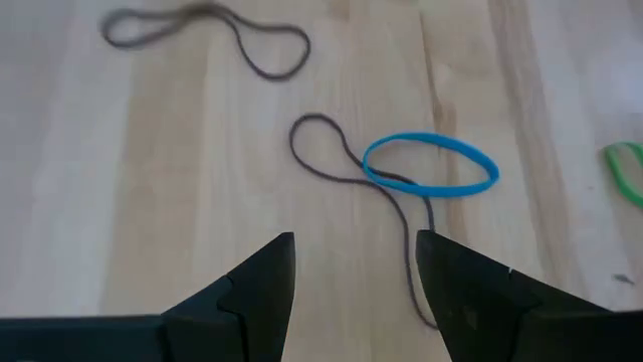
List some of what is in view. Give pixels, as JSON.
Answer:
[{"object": "thin brown band", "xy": [342, 172]}]

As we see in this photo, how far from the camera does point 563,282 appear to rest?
171mm

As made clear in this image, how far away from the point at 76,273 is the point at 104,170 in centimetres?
5.8

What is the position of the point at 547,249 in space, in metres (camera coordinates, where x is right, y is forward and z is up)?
(0.121, 0.175, -0.036)

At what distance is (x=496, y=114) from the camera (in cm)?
19.6

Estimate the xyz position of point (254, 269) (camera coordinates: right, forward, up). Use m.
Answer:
(-0.016, 0.077, -0.020)

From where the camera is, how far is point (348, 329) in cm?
16.6

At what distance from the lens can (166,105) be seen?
0.200m

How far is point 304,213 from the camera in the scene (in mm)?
181

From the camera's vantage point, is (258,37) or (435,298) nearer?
(435,298)

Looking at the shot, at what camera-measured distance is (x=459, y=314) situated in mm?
79

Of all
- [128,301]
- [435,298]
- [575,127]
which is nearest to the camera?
[435,298]

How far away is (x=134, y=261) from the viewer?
17.6 cm

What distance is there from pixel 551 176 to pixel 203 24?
236 millimetres

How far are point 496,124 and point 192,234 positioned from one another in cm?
18.8

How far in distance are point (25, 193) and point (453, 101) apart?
0.849 feet

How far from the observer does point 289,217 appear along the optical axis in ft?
0.594

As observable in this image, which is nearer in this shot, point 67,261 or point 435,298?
point 435,298
